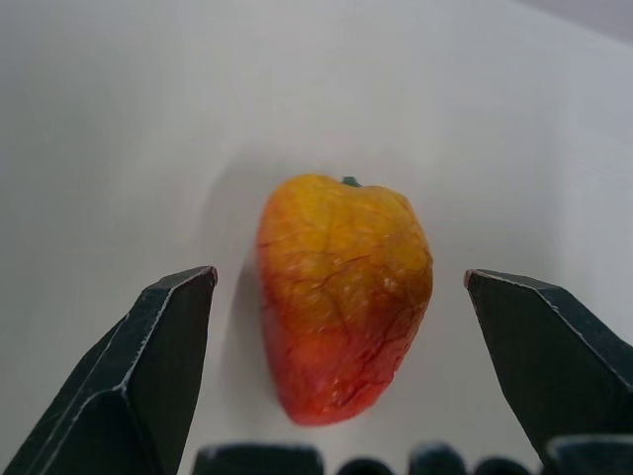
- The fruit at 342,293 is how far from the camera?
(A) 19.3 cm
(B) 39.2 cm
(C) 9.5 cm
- (C)
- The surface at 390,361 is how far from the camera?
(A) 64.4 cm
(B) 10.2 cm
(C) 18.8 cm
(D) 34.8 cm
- (B)
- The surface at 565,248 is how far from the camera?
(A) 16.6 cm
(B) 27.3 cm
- (A)
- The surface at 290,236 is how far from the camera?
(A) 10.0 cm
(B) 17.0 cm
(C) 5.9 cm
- (A)
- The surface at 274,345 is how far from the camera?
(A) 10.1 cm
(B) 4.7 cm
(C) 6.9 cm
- (A)
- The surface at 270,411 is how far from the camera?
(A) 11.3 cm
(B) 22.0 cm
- (A)
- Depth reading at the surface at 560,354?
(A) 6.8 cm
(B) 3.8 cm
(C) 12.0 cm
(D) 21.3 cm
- (A)
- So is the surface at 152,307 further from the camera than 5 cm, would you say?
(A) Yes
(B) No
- (A)
